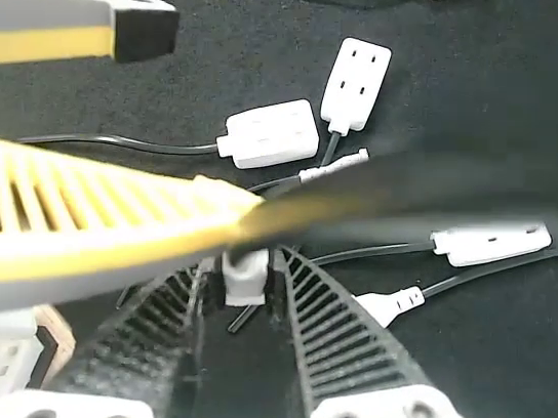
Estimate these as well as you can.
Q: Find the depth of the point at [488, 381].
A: 23.6 cm
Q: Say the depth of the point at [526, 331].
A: 24.3 cm
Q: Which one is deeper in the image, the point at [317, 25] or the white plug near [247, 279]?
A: the point at [317, 25]
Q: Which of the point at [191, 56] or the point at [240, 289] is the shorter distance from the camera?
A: the point at [240, 289]
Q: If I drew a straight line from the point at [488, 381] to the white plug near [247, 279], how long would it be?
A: 17.3 cm
